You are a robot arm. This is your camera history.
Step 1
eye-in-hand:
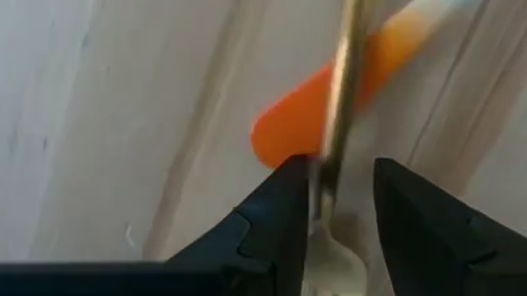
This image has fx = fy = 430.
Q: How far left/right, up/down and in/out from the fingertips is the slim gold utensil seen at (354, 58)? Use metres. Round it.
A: 0.00 m to the right, 0.03 m up, 0.00 m forward
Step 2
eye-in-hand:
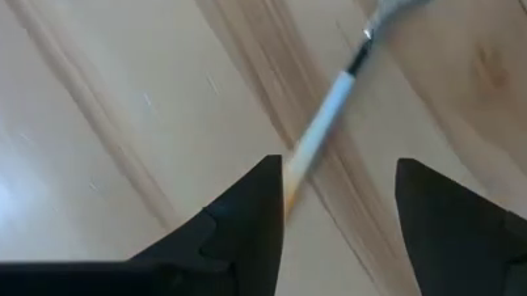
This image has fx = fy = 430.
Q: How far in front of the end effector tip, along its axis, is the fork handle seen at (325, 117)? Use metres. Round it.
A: roughly 0.03 m
